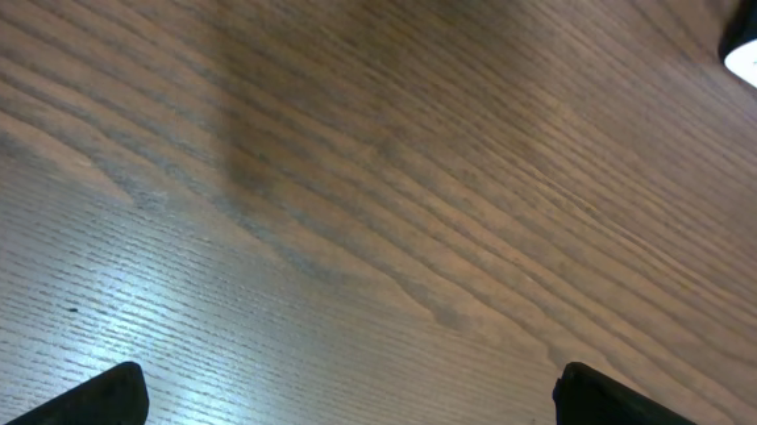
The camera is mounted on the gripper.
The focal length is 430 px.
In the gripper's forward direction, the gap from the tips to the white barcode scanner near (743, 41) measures 182 millimeters.
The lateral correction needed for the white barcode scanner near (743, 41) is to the right.
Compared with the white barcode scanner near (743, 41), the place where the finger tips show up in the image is lower.
